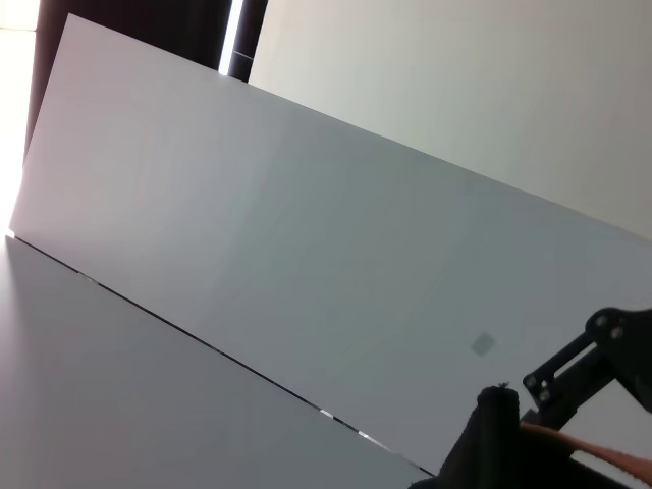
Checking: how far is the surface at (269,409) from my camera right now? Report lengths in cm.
79.0 cm
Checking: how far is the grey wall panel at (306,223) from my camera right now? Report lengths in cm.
79.7 cm
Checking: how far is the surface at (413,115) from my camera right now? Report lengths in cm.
146.6 cm
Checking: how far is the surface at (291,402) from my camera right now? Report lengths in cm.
81.6 cm
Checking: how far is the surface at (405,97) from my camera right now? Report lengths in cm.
147.2 cm
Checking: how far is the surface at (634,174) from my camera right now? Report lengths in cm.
134.5 cm
